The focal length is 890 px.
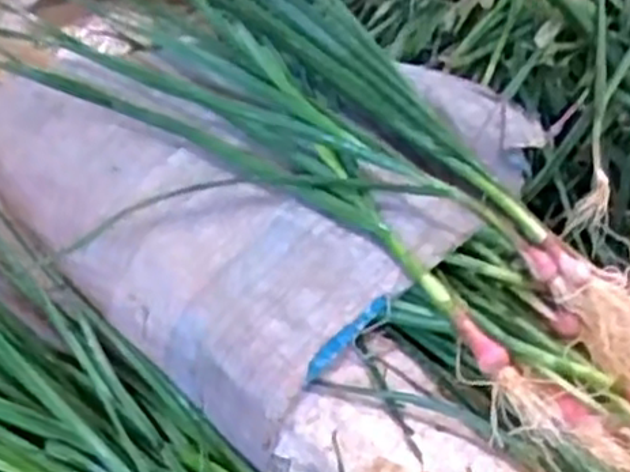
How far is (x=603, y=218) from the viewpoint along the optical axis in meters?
0.67

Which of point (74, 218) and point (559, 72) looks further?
point (559, 72)

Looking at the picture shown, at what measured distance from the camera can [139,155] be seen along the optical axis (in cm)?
62.0

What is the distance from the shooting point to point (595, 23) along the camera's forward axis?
2.365 feet

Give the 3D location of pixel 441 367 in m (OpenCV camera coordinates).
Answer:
(0.079, 0.083, 0.562)

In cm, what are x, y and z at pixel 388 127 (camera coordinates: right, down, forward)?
(5.3, -7.8, 64.6)

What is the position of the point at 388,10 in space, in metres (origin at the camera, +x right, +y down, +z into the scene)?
(0.066, -0.204, 0.808)

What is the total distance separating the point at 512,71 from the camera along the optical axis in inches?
29.85

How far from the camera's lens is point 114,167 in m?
0.62

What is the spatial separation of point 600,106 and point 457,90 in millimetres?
116

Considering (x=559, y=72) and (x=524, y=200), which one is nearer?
(x=524, y=200)

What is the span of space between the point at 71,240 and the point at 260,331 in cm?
15.9

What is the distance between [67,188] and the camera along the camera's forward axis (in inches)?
25.07

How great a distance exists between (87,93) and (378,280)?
9.99 inches

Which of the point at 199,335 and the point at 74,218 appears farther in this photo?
the point at 74,218

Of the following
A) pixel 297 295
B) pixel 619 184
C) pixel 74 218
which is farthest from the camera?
pixel 619 184

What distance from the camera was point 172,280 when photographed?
1.858 ft

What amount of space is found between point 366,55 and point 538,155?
15.7 cm

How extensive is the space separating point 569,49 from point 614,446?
34.4 cm

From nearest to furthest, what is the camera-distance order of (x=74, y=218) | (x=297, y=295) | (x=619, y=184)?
(x=297, y=295) < (x=74, y=218) < (x=619, y=184)

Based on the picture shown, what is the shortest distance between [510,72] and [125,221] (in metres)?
0.36

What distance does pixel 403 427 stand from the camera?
51.7 cm

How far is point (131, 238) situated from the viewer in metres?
0.59
